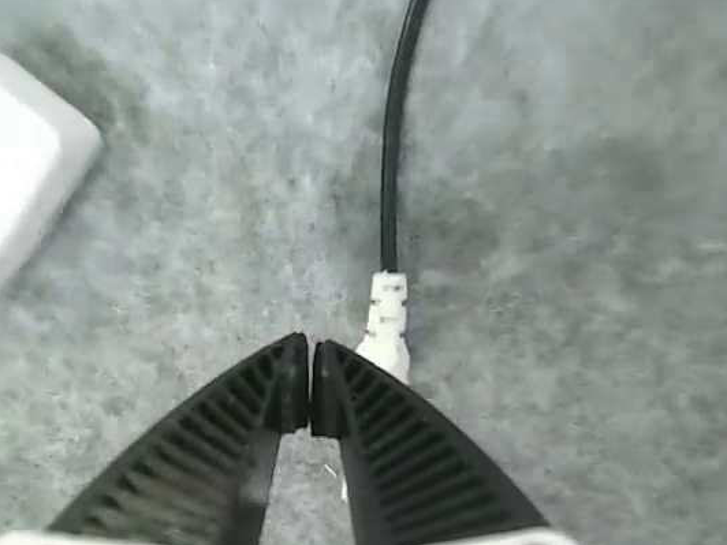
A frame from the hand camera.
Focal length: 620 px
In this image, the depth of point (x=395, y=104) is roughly 14.1 centimetres.
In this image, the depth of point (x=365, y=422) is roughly 10.9 centimetres.
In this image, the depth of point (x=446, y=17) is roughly 13.8 centimetres.
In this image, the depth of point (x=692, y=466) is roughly 17.0 centimetres.
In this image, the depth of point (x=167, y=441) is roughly 9.6 centimetres.
